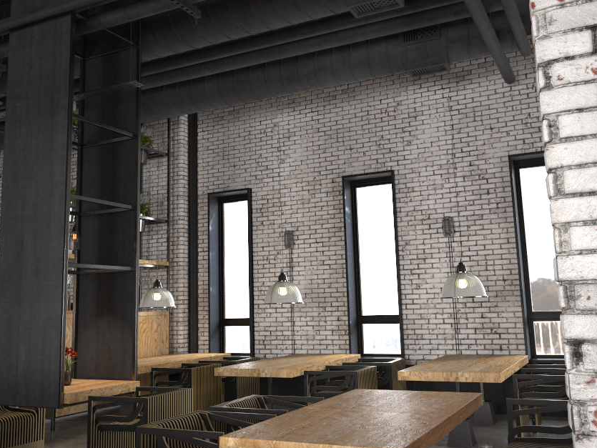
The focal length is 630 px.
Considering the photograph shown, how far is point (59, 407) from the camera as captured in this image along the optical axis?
543cm

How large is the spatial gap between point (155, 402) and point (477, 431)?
3.75 metres

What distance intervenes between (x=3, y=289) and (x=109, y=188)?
1502mm

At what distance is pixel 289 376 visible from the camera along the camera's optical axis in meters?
6.98

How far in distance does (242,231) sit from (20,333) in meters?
5.20

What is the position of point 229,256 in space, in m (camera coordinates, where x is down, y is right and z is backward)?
(0.54, -1.17, -10.68)

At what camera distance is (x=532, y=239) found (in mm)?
8578

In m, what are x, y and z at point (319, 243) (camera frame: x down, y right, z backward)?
(0.29, 0.31, -9.63)

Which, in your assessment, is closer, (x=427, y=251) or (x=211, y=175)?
(x=427, y=251)

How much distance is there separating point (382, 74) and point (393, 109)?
1419mm

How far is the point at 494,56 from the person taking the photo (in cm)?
741

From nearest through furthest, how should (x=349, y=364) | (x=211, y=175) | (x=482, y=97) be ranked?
(x=349, y=364) → (x=482, y=97) → (x=211, y=175)

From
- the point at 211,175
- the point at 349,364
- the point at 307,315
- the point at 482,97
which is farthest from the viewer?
the point at 211,175

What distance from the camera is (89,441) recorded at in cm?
546

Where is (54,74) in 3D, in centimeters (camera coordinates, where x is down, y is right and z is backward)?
(-141, -229, -590)

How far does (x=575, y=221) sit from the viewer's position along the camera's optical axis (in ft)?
4.98

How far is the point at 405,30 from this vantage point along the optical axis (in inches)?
280

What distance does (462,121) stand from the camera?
885cm

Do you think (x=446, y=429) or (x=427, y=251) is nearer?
(x=446, y=429)

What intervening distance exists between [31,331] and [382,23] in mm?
4857

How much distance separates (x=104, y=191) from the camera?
6.78 metres

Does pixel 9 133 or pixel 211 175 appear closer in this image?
pixel 9 133

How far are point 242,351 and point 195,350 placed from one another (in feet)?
2.49
